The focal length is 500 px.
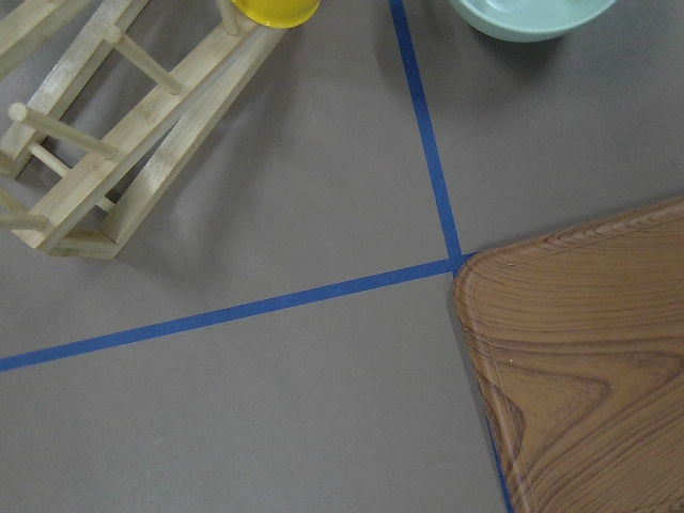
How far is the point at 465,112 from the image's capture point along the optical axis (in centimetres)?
37.1

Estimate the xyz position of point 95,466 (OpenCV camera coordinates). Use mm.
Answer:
(-191, 160, 383)

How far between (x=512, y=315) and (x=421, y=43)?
0.213 metres

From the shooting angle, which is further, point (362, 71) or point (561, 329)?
point (362, 71)

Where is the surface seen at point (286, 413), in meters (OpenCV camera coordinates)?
(-0.042, 0.116, 0.376)

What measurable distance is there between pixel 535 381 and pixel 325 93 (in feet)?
0.858

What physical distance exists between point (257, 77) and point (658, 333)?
0.348 metres

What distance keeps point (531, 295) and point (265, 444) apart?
22.5 cm

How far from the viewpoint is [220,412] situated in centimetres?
37.9

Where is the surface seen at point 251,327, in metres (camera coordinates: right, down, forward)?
(-0.069, 0.052, 0.379)

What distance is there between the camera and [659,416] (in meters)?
0.348

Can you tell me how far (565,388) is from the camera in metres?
0.352

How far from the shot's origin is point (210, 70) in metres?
0.319

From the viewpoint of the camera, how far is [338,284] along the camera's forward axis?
0.375 m

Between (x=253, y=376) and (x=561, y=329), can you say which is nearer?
(x=561, y=329)

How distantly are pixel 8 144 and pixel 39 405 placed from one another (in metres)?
0.202

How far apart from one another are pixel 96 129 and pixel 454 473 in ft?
1.242

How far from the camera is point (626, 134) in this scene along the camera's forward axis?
0.363 meters

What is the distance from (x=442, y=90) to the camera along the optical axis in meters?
0.373

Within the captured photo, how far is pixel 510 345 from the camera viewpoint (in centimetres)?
35.5
